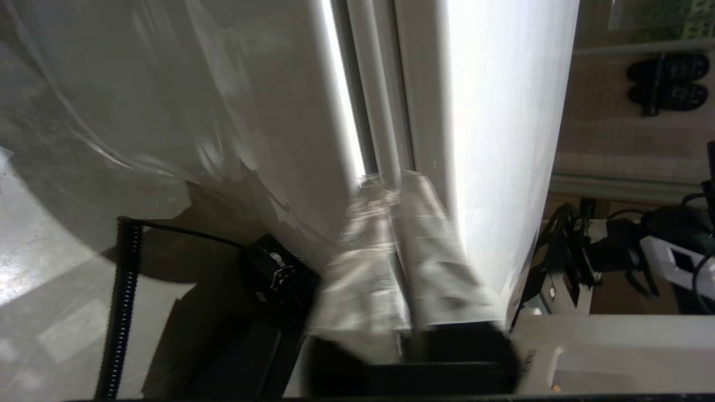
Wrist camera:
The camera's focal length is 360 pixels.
viewer distance to the spot at (62,315):
42.1cm
viewer distance to the spot at (349,62):
12.4cm
viewer distance to the spot at (331,68):
12.5cm
viewer distance to the spot at (372,96):
13.0cm
viewer distance to the spot at (74,201):
43.3cm
viewer distance to the spot at (53,115):
41.2cm
depth reading for the spot at (447,28):
11.2cm
